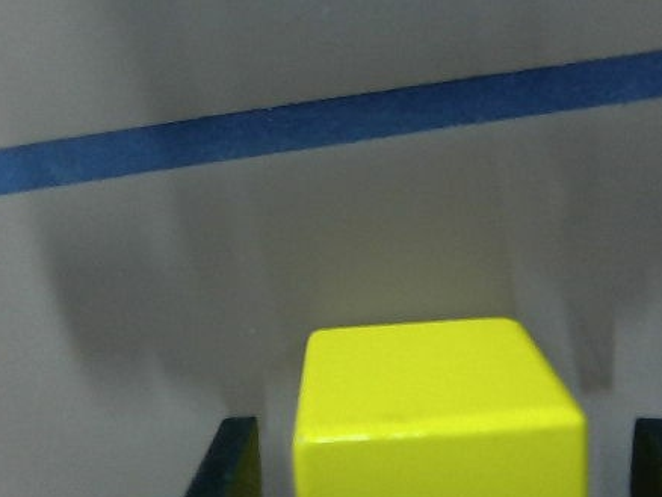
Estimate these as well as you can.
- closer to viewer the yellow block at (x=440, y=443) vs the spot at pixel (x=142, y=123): The yellow block at (x=440, y=443).
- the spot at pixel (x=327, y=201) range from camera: 0.17 m.
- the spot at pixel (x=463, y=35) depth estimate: 0.15 m.
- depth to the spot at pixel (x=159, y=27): 0.16 m.
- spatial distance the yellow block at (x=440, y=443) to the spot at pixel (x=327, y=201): 0.07 m.
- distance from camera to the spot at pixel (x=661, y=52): 0.15 m.
